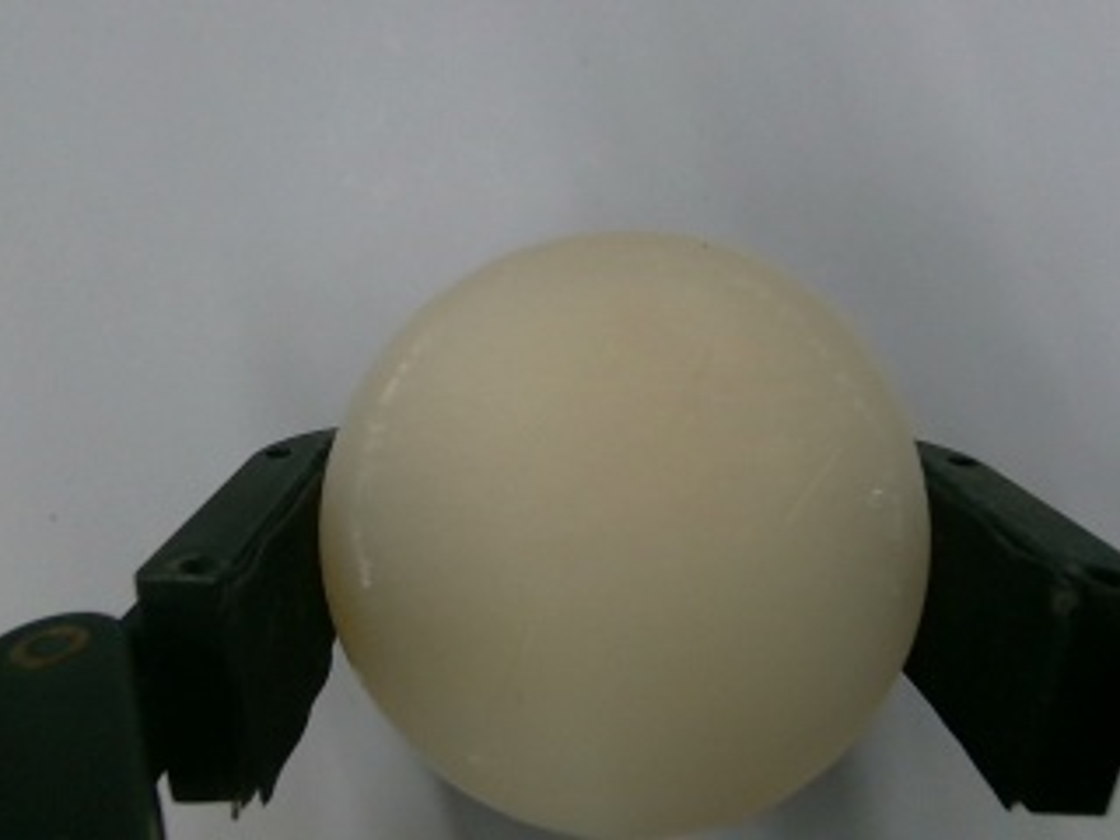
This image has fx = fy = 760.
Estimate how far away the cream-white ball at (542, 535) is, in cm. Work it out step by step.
Physical size: about 5.9 cm
Edges: (323, 535), (925, 535)
Size in pixels = 925 - 323 = 602 px
Distance = focal length * physical size / size in pixels = 760 * 5.9 / 602 = 7.4 cm
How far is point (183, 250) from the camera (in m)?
0.116
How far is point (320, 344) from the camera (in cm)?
11.5
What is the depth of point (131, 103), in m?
0.118
